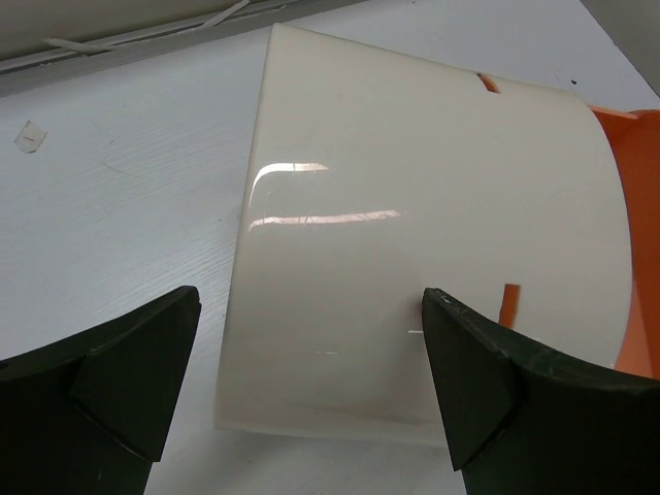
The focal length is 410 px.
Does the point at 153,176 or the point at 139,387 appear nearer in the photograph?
the point at 139,387

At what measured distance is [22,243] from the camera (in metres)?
0.34

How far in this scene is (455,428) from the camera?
111 mm

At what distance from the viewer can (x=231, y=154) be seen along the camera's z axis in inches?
16.49

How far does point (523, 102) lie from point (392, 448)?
0.31m

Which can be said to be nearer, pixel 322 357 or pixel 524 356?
pixel 524 356

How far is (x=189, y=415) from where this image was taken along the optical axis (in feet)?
1.10

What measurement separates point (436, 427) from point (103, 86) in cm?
43.5

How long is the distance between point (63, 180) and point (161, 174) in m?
0.09

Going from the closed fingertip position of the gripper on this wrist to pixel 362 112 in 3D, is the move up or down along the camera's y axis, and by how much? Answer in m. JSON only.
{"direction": "up", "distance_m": 0.073}

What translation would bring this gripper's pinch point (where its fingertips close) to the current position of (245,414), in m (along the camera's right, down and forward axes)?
(-0.025, 0.047, 0.009)

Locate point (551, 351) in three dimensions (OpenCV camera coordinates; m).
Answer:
(0.050, 0.022, 0.088)

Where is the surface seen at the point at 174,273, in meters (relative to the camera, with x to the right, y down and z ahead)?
(-0.134, 0.020, 0.367)

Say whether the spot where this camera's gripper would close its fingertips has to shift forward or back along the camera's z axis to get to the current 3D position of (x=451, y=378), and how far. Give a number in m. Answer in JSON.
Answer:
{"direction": "back", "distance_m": 0.036}

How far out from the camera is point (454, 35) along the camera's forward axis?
0.56 meters

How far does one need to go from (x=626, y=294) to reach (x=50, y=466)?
0.669 ft

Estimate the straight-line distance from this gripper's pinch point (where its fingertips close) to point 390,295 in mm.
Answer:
31

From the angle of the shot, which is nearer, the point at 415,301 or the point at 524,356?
the point at 524,356

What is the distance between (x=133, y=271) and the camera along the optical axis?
0.36m

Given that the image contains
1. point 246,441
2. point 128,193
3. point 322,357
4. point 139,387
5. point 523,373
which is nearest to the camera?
point 523,373

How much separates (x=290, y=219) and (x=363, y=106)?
0.06m

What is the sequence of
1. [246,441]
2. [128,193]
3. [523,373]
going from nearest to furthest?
1. [523,373]
2. [246,441]
3. [128,193]

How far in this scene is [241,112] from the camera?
43.7 cm

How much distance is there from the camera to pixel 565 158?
0.592ft

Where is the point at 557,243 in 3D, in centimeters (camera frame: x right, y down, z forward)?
(9.8, -0.3, 16.8)

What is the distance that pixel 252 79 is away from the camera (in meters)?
0.46

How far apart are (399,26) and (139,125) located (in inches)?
14.35
